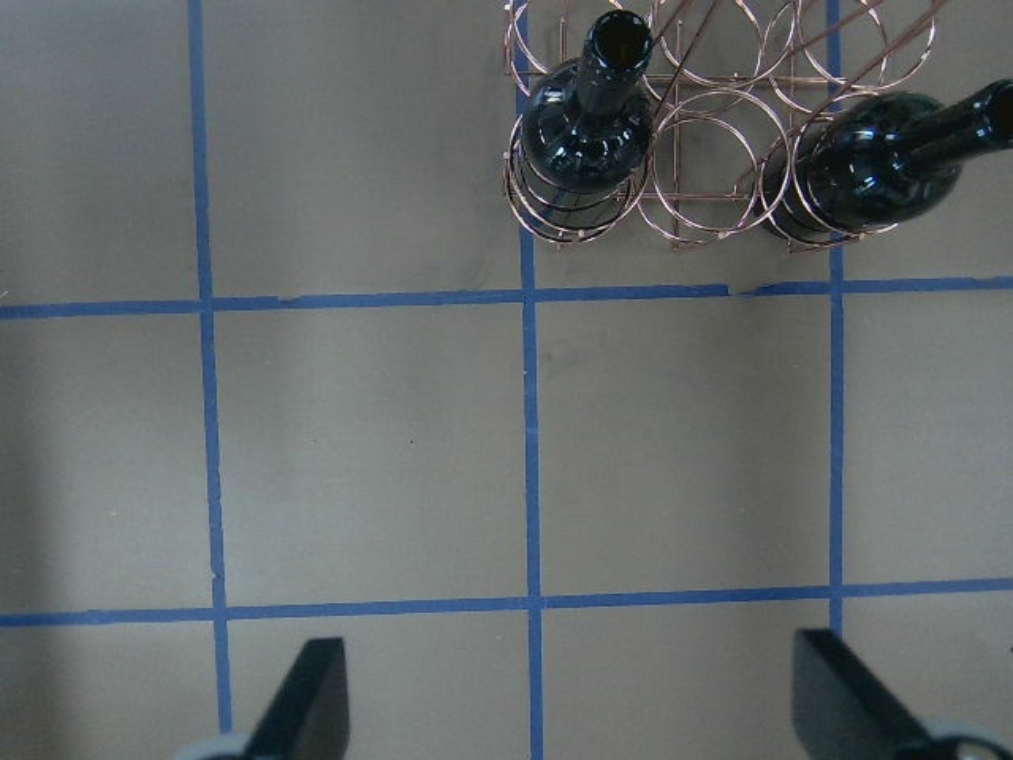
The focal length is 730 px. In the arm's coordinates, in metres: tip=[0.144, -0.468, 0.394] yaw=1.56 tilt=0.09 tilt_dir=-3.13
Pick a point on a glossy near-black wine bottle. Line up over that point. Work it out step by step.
Glossy near-black wine bottle: pixel (884, 162)
Going straight down, the gripper lands at: (529, 453)
Offset right in the picture ≈ 0.184 m
Offset up in the picture ≈ 0.170 m
Picture right, in the arm's axes = (cos(yaw), sin(yaw)) = (cos(1.56), sin(1.56)) = (0.011, 1.000)
Picture up, in the arm's axes = (-sin(yaw), cos(yaw)) = (-1.000, 0.011)
Move = offset right · picture right + offset up · picture up = 0.184 · (0.011, 1.000) + 0.170 · (-1.000, 0.011) = (-0.168, 0.186) m
Goal = tip + move = (0.144, -0.468) + (-0.168, 0.186) = (-0.024, -0.282) m
Distance to move = √((-0.168)² + 0.186²) = 0.251 m
Lined up already (within 0.02 m)? 0.251 ≥ 0.02, so no
